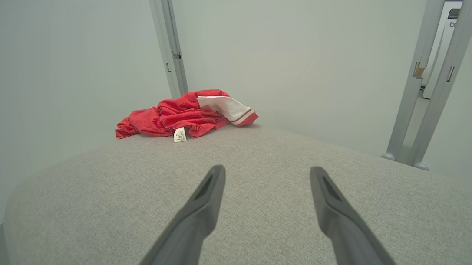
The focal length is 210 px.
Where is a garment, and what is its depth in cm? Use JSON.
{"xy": [204, 109], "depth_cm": 52.2}
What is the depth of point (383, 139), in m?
0.651
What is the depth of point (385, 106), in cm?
61.1
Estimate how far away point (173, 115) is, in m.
0.476
